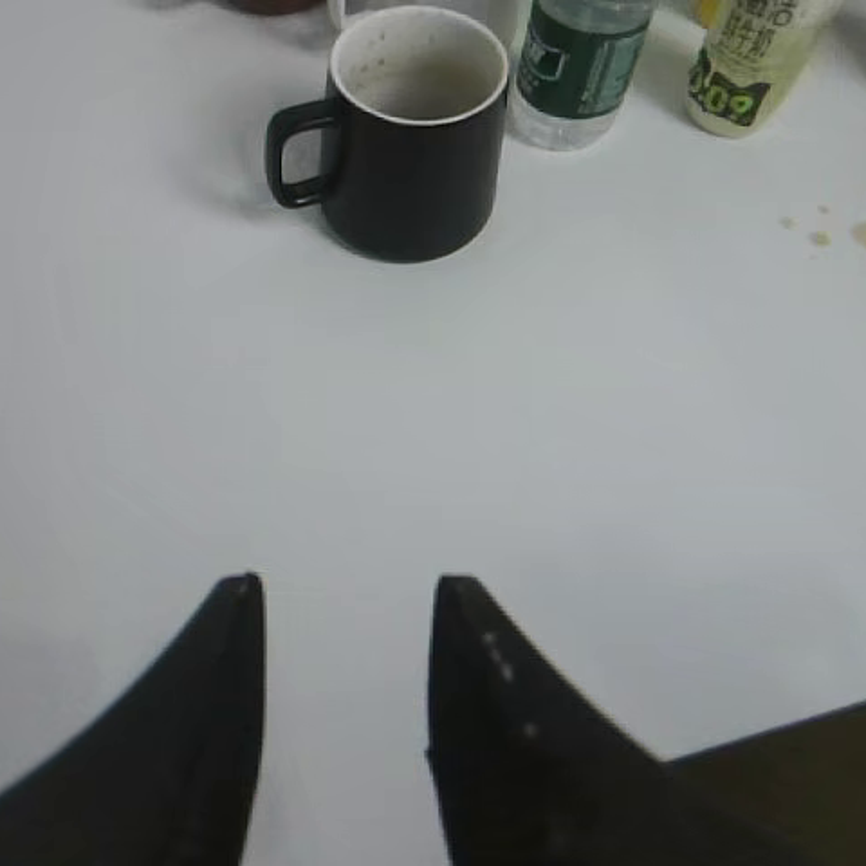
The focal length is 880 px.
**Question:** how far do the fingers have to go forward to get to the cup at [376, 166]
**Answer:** 0.316 m.

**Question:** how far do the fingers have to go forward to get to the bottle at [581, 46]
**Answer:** 0.366 m.

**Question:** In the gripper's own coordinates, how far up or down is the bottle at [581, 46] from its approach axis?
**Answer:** Up 0.082 m.

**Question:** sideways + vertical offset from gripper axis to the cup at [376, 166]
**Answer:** Right 0.017 m; up 0.031 m.

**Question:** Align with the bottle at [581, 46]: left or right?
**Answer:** Right.

